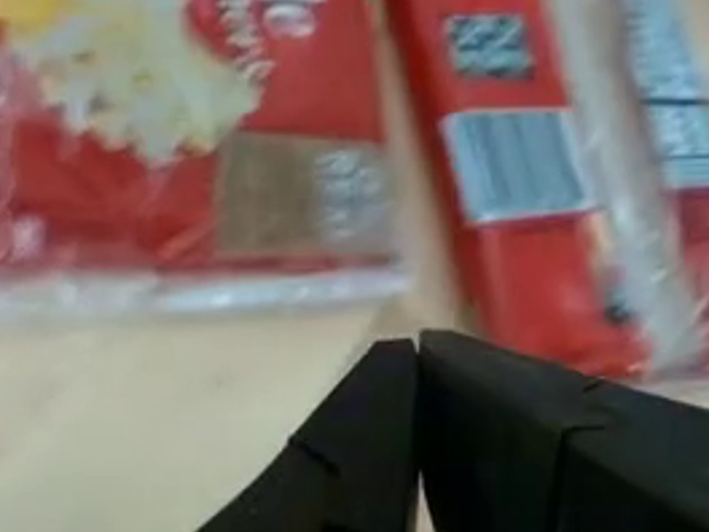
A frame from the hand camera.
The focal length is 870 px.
Ranking the surface at column 251, row 229 and the surface at column 589, row 173 by depth, the farther comes out as the surface at column 589, row 173.
The camera sees the surface at column 629, row 6 at a depth of 25.1cm.
Depth comparison of the surface at column 460, row 431 and the surface at column 482, row 36: the farther is the surface at column 482, row 36.
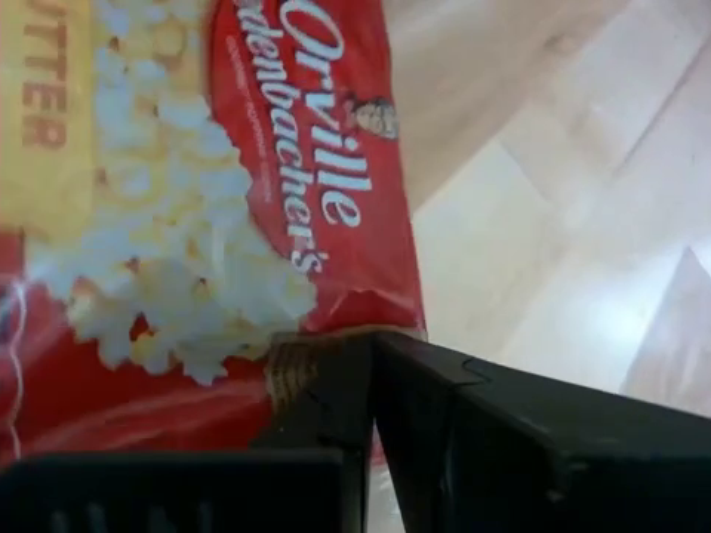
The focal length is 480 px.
The camera sees the surface at column 360, row 259 at a depth of 10.1cm.
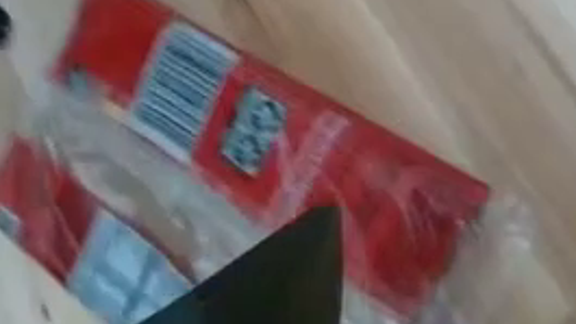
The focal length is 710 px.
The camera sees the surface at column 372, row 59 at a depth of 19.2cm.
